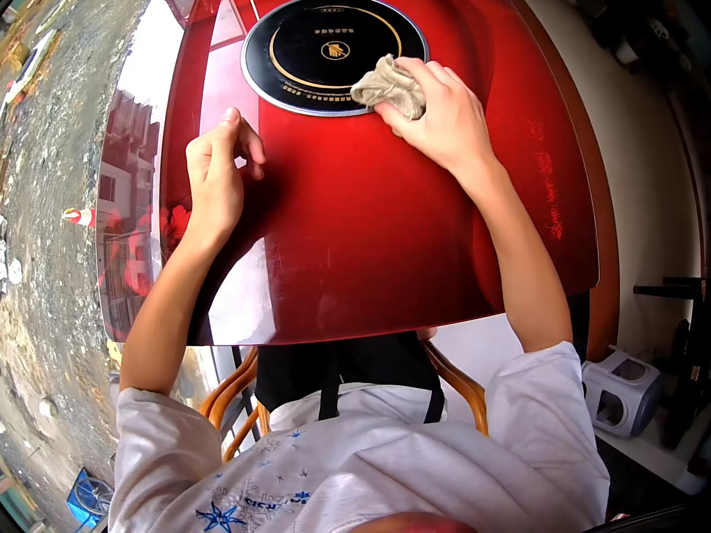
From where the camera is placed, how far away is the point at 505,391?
281 millimetres

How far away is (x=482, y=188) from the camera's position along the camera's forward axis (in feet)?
0.845

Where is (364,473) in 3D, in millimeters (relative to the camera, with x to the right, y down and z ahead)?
(10, 181, 197)

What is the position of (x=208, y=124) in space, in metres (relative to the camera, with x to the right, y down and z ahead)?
(-1.214, -1.174, 1.886)

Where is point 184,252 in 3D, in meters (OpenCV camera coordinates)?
(-0.165, -0.012, 0.236)

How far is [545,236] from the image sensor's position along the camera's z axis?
0.330 meters

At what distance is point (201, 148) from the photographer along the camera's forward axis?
0.200 meters

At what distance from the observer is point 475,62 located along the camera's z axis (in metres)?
0.323

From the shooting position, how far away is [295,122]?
35.0 cm

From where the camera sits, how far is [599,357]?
3.284 ft

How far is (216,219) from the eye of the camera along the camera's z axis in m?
0.227

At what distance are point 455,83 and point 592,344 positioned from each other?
1530 millimetres

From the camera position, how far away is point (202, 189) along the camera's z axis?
0.212 metres
